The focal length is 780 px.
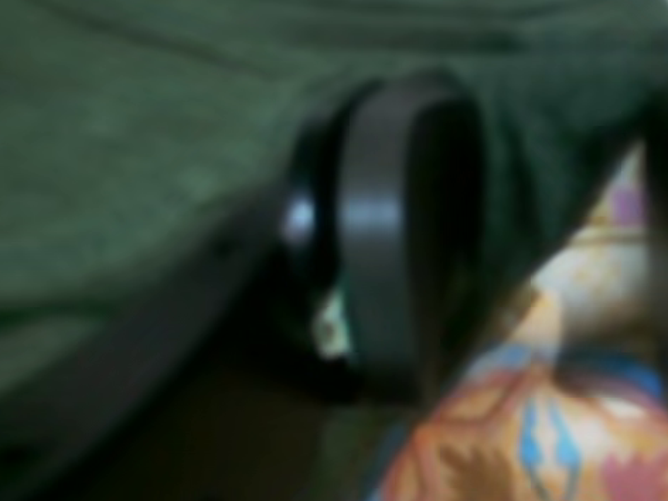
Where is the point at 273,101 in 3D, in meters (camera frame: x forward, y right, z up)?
(0.140, -0.010, 0.026)

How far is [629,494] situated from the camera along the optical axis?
146 millimetres

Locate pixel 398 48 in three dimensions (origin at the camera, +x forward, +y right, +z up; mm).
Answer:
(125, 10, 33)

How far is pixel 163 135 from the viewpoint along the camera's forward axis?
0.152 meters

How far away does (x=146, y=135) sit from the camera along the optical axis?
0.506 feet

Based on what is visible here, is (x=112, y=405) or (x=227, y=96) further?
(x=227, y=96)

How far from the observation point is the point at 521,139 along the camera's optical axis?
114 millimetres

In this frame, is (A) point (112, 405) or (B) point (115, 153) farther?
(B) point (115, 153)

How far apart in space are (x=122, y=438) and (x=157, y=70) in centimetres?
9.7

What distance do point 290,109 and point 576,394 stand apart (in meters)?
0.075

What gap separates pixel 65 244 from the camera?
0.540 ft

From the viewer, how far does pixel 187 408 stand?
7.4cm

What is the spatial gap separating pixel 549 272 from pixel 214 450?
0.081 metres

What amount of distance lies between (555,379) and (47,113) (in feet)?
0.355

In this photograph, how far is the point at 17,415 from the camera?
0.071 metres

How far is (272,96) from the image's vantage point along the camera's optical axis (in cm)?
14.0

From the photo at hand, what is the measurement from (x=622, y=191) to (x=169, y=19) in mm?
85

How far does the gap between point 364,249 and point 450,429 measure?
0.086m

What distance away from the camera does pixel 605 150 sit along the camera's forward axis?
112 mm

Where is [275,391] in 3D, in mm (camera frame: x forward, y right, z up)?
(90, -6, -15)
